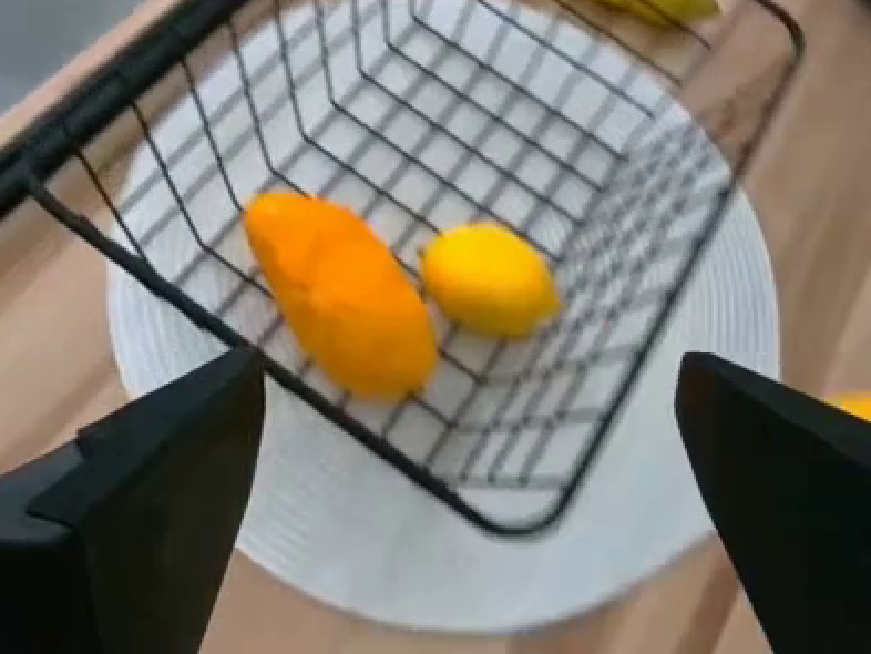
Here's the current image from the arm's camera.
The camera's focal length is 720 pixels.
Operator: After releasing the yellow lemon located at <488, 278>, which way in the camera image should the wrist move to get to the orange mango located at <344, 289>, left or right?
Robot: left
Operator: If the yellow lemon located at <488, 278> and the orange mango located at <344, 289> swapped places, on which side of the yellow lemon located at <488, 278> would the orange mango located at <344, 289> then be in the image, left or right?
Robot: right
